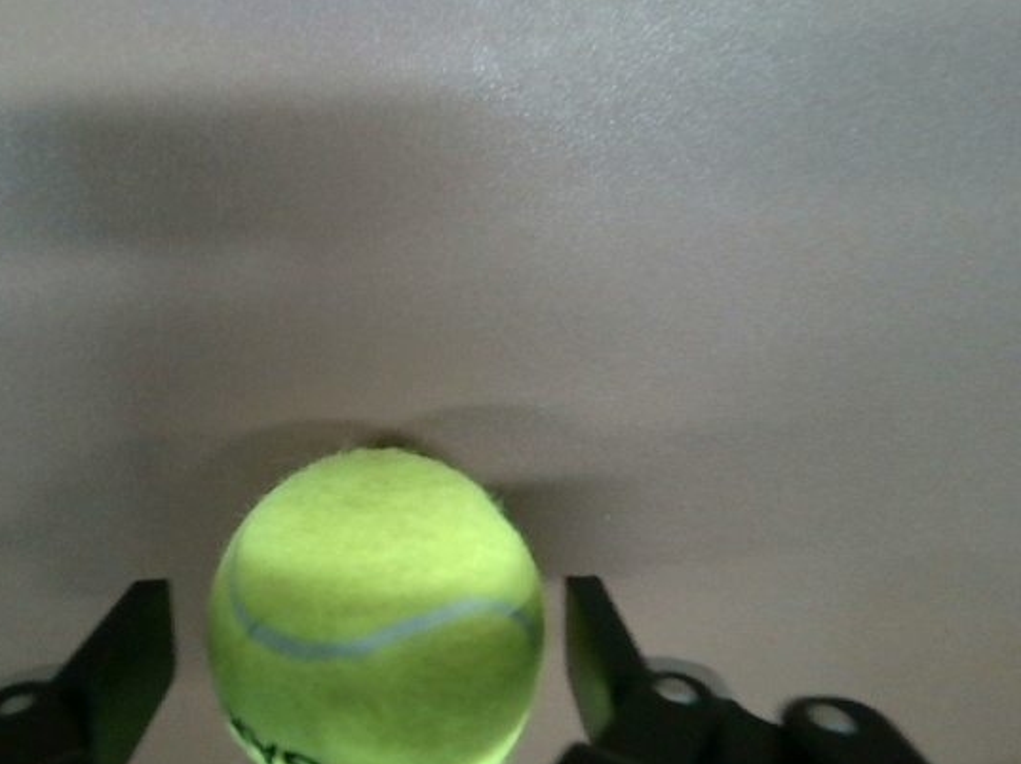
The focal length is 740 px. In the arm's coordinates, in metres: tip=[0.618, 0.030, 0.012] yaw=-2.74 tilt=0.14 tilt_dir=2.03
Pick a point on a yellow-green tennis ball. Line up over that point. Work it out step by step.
Yellow-green tennis ball: at (375, 614)
Where the gripper would land: (368, 599)
Offset right in the image: about 0.004 m
Offset up in the image: about 0.024 m (as if seen from straight overhead; perspective puts the point's pixel below the landing spot)
Image right, in the arm's axes = (cos(yaw), sin(yaw)) = (cos(-2.74), sin(-2.74)) = (-0.920, -0.391)
Image up, in the arm's axes = (-sin(yaw), cos(yaw)) = (0.391, -0.920)
Move = offset right * image right + offset up * image up = 0.004 * (-0.920, -0.391) + 0.024 * (0.391, -0.920) = (0.006, -0.024) m
Target = tip + move = (0.618, 0.030) + (0.006, -0.024) = (0.624, 0.006) m
Distance to move = sqrt(0.006^2 + (-0.024)^2) = 0.025 m
Lined up before moving (within 0.02 m)? 0.025 >= 0.02, so no
